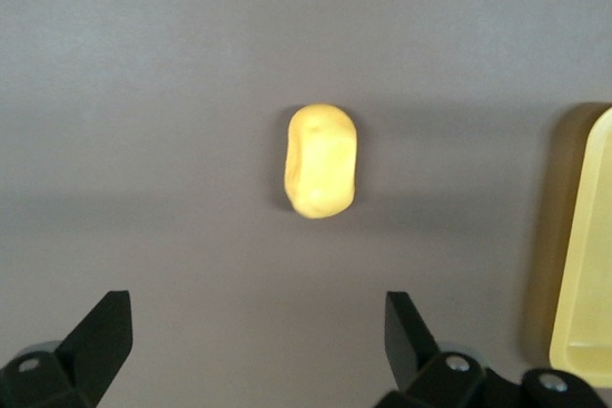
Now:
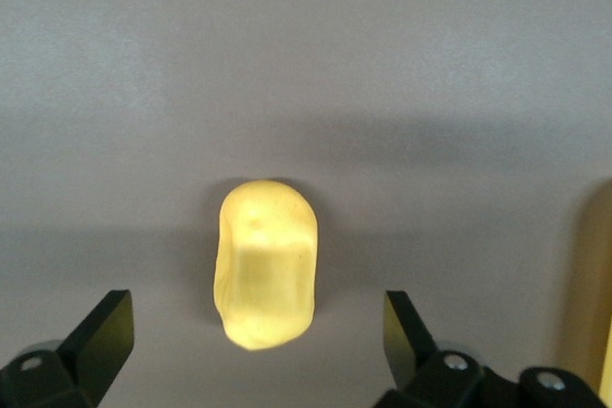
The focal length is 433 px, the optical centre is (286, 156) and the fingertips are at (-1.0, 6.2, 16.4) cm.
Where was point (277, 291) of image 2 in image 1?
[332, 174]
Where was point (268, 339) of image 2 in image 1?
[323, 208]
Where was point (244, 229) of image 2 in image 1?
[307, 133]
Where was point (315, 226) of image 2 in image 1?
[355, 134]
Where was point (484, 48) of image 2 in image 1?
[478, 7]
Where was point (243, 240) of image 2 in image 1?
[306, 140]
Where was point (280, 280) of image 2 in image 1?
[334, 167]
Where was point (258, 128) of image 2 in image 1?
[314, 69]
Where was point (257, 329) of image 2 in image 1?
[316, 199]
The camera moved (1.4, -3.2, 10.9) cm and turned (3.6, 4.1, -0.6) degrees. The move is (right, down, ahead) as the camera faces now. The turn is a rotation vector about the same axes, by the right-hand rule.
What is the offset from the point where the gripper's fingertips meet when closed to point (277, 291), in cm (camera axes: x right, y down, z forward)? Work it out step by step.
Same point in image 1: (332, 174)
Lens distortion: small
Without the rotation = (332, 174) rotated by (-3.6, -4.1, 0.6) degrees = (301, 202)
Shift in y = 202 − 291 = -89 px
Pixels from centre = 202 − 156 = 46 px
Depth = (focal length × move down − pixels from centre × move ahead) / shift = (433 × (-3.2) − 46 × 10.9) / (-89) = (-1385.6 − 501.4) / (-89) = -1887 / (-89) = 21.2 cm
Right of the camera = (x − centre x) × depth / focal length = (277 − 286) × 21.2 / 433 = -0.4 cm
Down from the camera = (y − centre y) × depth / focal length = (291 − 156) × 21.2 / 433 = 6.6 cm
Offset = (right, down, depth) − fingertips = (-0.4, 6.6, 21.2) − (-1.0, 6.2, 16.4) = (0.6, 0.4, 4.8) cm
If I closed now, would that point be between the fingertips? no
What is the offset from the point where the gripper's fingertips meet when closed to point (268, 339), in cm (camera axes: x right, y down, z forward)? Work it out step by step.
Same point in image 1: (323, 208)
Lens distortion: small
Without the rotation = (323, 208) rotated by (-3.6, -4.1, 0.6) degrees = (291, 236)
Shift in y = 236 − 339 = -103 px
Pixels from centre = 236 − 156 = 80 px
Depth = (focal length × move down − pixels from centre × move ahead) / shift = (433 × (-3.2) − 80 × 10.9) / (-103) = (-1385.6 − 872) / (-103) = -2257.6 / (-103) = 21.9 cm
Right of the camera = (x − centre x) × depth / focal length = (268 − 286) × 21.9 / 433 = -0.9 cm
Down from the camera = (y − centre y) × depth / focal length = (339 − 156) × 21.9 / 433 = 9.3 cm
Offset = (right, down, depth) − fingertips = (-0.9, 9.3, 21.9) − (-1.0, 6.2, 16.4) = (0.1, 3.1, 5.5) cm
If I closed now, would that point be between the fingertips? no
